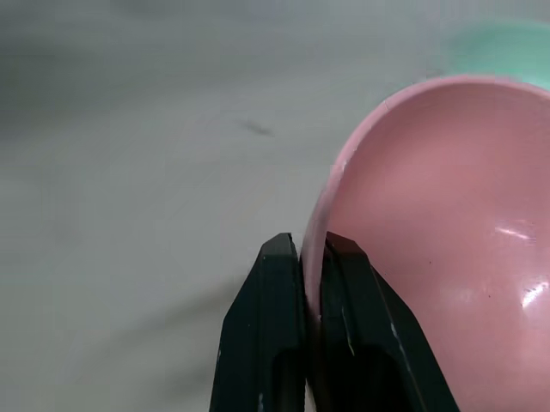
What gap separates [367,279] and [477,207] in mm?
85

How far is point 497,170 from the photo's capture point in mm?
123

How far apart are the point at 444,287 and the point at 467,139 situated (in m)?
0.054

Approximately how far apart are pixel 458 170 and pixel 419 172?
0.056 ft

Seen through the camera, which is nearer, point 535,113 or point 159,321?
point 535,113

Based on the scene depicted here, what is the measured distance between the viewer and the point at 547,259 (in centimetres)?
12.8

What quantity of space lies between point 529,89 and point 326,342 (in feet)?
0.312

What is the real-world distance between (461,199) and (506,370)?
64mm

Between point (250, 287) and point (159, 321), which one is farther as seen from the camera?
point (159, 321)

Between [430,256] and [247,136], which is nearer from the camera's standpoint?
[430,256]

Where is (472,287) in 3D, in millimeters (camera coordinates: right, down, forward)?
(76, 31, 126)

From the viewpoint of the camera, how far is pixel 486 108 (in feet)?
0.339

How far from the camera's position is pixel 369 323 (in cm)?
6.0

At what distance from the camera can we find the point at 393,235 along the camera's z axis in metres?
0.117

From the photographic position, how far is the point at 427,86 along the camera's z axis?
84 millimetres

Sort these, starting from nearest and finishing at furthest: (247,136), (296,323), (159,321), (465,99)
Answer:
1. (296,323)
2. (465,99)
3. (159,321)
4. (247,136)

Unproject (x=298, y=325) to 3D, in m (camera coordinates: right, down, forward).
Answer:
(0.005, 0.021, 0.060)

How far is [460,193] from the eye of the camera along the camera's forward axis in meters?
0.124

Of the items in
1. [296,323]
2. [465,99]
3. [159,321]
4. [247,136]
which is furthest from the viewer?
[247,136]

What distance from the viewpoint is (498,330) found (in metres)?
0.124

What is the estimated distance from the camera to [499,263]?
0.129 meters

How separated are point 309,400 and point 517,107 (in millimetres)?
104

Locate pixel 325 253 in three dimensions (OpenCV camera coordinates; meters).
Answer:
(0.012, 0.011, 0.075)
